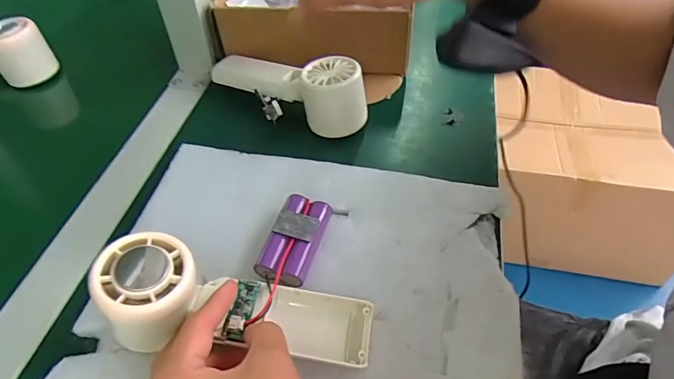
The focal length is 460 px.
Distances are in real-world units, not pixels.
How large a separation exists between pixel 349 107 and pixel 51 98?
0.36 meters

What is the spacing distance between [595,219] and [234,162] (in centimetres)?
86.9

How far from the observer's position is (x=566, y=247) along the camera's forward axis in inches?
40.75

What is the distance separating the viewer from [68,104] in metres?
0.54

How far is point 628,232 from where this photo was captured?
976 mm

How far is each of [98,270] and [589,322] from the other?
0.49 m

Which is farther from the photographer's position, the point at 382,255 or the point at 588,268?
the point at 588,268

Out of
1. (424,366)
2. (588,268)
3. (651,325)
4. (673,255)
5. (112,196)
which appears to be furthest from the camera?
(588,268)

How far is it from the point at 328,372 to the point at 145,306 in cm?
11.1

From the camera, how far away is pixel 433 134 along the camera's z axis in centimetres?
43.0

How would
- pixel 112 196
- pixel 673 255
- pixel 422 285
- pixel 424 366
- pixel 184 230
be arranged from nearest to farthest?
pixel 424 366
pixel 422 285
pixel 184 230
pixel 112 196
pixel 673 255

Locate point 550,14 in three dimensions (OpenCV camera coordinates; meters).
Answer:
(0.148, -0.122, 0.316)

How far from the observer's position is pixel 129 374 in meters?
0.27

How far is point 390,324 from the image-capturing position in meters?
0.29

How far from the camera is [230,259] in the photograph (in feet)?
1.11

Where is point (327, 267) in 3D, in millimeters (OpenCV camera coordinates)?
(-6, 55, 323)

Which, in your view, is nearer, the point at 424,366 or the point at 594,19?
the point at 424,366

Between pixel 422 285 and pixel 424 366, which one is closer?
pixel 424 366

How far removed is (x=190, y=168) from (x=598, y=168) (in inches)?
34.16

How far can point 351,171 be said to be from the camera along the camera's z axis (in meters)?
0.38

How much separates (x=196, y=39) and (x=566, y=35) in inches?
13.59

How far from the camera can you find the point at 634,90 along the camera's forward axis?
37.3 centimetres

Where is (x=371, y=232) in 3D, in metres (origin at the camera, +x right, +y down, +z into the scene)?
(0.026, 0.032, 0.343)
